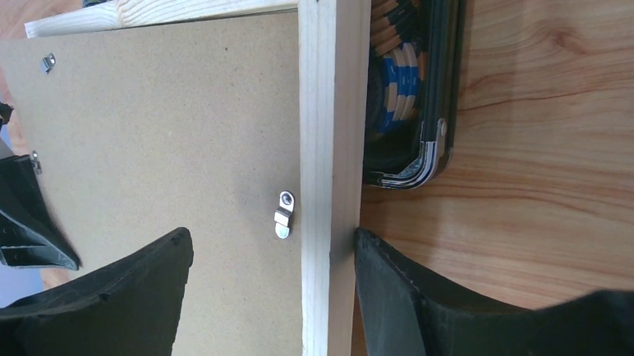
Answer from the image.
From fingertips to the metal clip at x=287, y=200, what's the distance? Roughly is fine.
=> Close to 0.02 meters.
